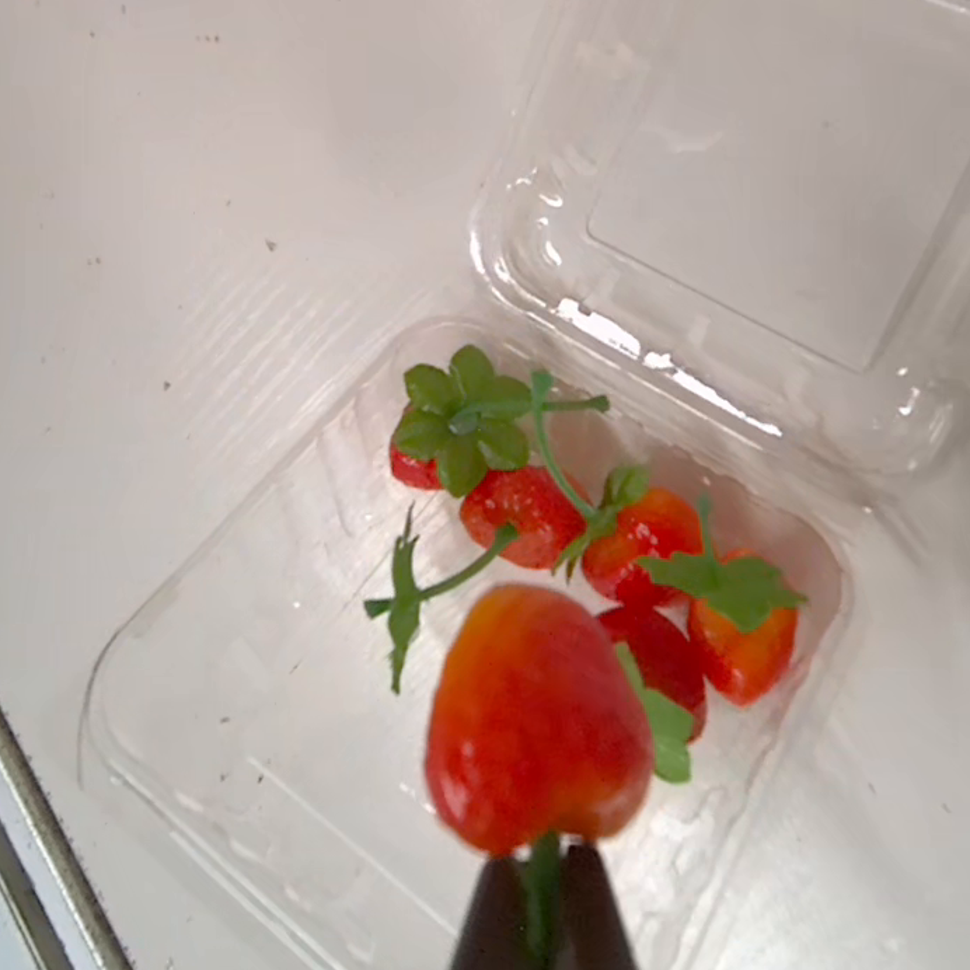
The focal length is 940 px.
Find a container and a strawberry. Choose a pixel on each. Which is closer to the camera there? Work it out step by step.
Container: at (854, 28), depth ≈ 18.9 cm
Strawberry: at (536, 718), depth ≈ 9.1 cm
Compare the depths: 9.1 < 18.9
Closer to the camera: strawberry
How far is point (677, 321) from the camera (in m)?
0.197
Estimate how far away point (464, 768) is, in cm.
9.1
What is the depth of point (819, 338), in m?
0.188
